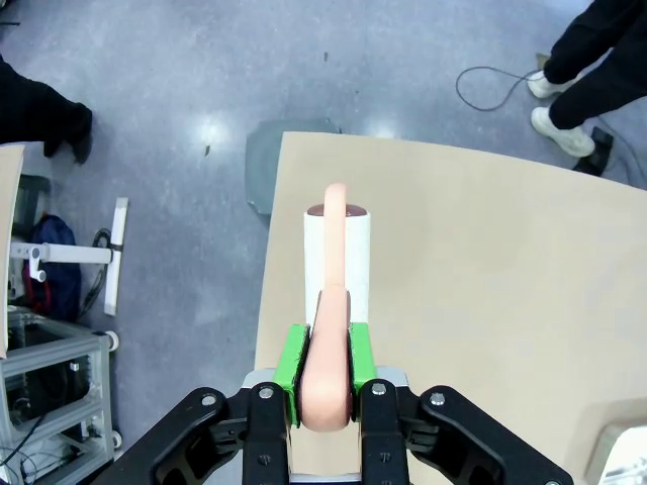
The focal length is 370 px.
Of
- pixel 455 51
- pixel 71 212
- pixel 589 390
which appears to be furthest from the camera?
pixel 71 212

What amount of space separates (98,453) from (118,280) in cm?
78.0

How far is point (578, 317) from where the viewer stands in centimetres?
40.8

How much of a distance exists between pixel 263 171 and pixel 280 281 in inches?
26.04

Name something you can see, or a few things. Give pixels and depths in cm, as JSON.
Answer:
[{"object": "roller", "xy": [337, 253], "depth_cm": 19.1}]

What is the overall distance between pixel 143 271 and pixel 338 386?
1.485m

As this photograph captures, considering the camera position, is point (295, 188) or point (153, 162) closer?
point (295, 188)

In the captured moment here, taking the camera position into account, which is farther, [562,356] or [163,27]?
[163,27]

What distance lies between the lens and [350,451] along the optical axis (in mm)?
428

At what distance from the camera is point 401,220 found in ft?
1.432

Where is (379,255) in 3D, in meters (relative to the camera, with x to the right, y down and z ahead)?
(0.069, 0.008, 0.437)

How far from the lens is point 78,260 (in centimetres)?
113.0

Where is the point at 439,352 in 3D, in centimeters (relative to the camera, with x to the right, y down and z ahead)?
(14.4, 12.7, 42.5)

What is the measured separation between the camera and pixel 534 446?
0.404 m

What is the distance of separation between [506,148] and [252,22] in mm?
1206

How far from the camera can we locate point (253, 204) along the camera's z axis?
1045 millimetres

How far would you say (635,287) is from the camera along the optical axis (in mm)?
399

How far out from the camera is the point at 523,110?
126.4 cm
